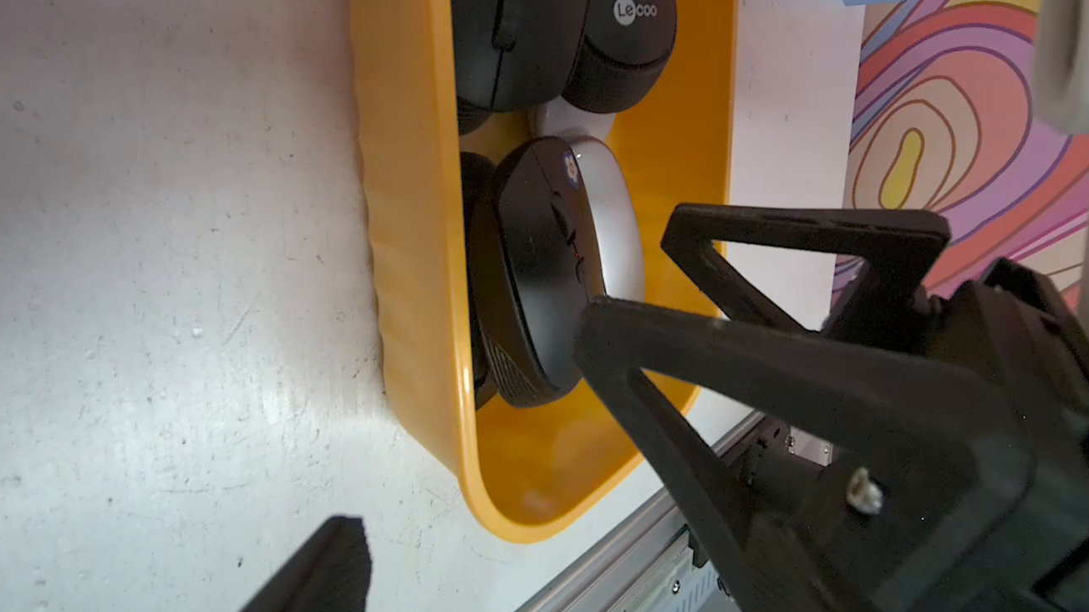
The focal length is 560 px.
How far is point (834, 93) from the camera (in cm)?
57.0
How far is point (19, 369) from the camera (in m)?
0.133
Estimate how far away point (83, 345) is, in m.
0.141
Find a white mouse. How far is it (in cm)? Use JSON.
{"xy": [598, 165], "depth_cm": 23.6}
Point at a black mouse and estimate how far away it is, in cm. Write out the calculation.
Location: (531, 232)
Endpoints: (513, 151), (559, 397)
Apparent size = sqrt((559 - 513)**2 + (397 - 151)**2) = 250 px
Physical size ~ 8.4 cm
Depth = focal length * physical size / apparent size = 560 * 8.4 / 250 = 18.8 cm
